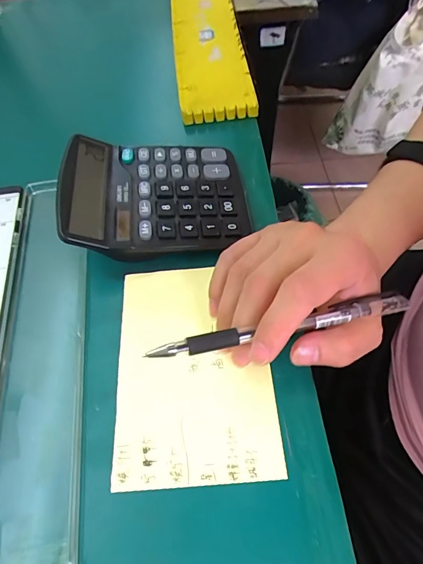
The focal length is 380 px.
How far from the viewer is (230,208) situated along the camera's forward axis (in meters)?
0.308

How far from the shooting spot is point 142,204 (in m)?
0.299

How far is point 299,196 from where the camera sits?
3.273 feet

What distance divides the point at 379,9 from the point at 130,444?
1143 millimetres

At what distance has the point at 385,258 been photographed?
295 millimetres

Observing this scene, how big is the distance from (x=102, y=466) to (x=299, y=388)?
0.422ft

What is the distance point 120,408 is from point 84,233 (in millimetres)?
124

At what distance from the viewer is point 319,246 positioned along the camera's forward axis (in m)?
0.220

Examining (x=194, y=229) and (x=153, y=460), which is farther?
(x=194, y=229)

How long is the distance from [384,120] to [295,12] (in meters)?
0.503

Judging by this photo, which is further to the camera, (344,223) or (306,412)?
(344,223)

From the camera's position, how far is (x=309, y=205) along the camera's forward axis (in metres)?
0.945

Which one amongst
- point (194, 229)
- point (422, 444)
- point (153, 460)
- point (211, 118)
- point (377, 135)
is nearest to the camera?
point (153, 460)

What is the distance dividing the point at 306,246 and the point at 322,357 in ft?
0.212

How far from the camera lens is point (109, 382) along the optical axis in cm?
25.1

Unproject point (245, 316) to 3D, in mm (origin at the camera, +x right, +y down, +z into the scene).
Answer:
(20, 20, 220)

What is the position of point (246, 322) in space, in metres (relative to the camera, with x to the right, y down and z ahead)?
(0.021, 0.024, 0.219)

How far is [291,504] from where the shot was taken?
0.210 meters

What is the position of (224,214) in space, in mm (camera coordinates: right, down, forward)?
(11, -54, 305)

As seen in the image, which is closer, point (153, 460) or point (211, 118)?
point (153, 460)

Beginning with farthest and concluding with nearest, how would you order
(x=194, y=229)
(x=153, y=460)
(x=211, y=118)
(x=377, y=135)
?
(x=377, y=135), (x=211, y=118), (x=194, y=229), (x=153, y=460)

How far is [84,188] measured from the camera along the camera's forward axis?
0.296 m

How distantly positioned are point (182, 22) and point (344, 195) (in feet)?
3.320
